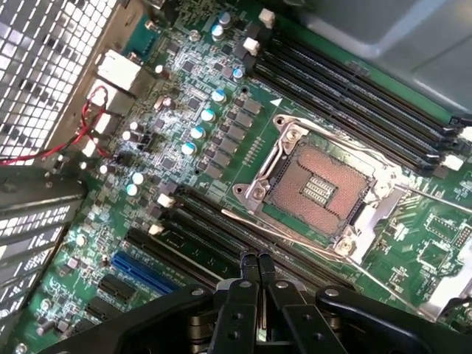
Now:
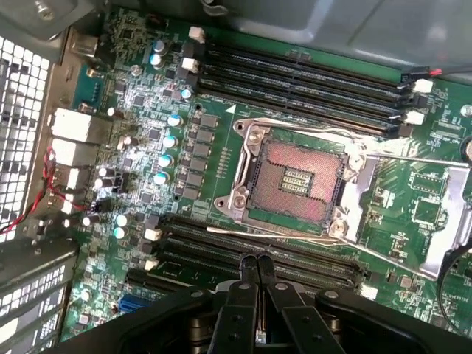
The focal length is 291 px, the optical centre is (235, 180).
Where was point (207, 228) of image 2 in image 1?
[221, 210]
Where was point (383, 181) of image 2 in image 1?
[401, 214]
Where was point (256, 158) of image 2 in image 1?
[286, 156]
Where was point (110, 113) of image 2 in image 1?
[157, 70]
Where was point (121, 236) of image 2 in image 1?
[133, 193]
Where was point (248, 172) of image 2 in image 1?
[275, 167]
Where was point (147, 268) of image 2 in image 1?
[151, 231]
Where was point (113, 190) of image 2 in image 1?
[138, 147]
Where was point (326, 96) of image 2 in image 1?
[372, 116]
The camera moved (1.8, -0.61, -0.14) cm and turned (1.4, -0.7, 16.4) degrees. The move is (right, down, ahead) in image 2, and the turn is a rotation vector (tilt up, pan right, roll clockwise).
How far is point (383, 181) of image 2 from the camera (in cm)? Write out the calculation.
Same point in image 1: (401, 214)
Lens distortion: small
Corrected for the turn = (401, 214) rotated by (-1.4, 0.7, -16.4) degrees = (410, 172)
Parallax in x = 410 - 383 = 27 px
Pixels from centre = 410 - 235 = 175 px
Depth = (focal length · move right - pixels from centre · move ahead) / parallax = (291 · 1.8 - 175 · (-0.14)) / 27 = (523.8 - (-24.5)) / 27 = 548.3 / 27 = 20.3 cm
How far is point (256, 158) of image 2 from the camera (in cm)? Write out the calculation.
Same point in image 1: (286, 156)
Lens distortion: small
Corrected for the turn = (286, 156) rotated by (-1.4, 0.7, -16.4) degrees = (282, 149)
Parallax in x = 282 - 256 = 26 px
Pixels from centre = 282 - 235 = 47 px
Depth = (focal length · move right - pixels from centre · move ahead) / parallax = (291 · 1.8 - 47 · (-0.14)) / 26 = (523.8 - (-6.58)) / 26 = 530.38 / 26 = 20.4 cm
